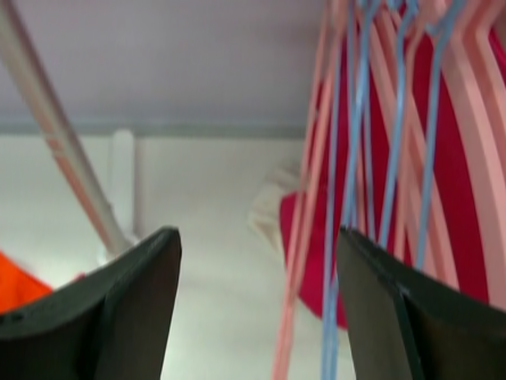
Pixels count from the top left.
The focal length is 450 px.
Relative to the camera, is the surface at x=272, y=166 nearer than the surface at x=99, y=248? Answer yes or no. no
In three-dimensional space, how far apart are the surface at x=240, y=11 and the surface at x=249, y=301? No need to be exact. 340 mm
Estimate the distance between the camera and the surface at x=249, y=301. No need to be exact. 546 mm
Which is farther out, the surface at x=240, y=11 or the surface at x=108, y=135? the surface at x=108, y=135
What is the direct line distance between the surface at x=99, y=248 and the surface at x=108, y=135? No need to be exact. 192 mm
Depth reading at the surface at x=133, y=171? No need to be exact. 609 mm
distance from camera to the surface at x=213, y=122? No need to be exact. 677 mm
